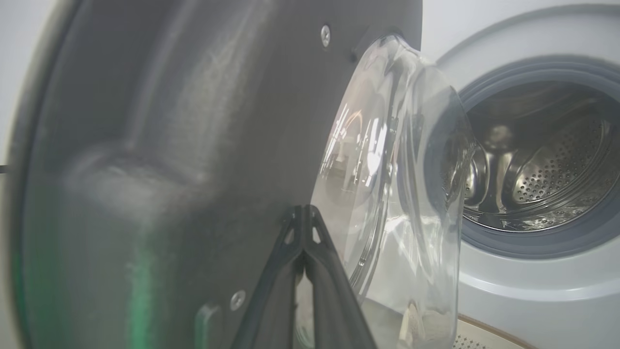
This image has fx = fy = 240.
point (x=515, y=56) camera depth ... 34.9 cm
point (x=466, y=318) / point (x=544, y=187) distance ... 46.0 cm
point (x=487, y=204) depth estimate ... 74.3 cm
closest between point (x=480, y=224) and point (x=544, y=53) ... Point (x=544, y=53)
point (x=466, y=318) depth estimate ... 50.7 cm
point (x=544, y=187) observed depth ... 65.4 cm
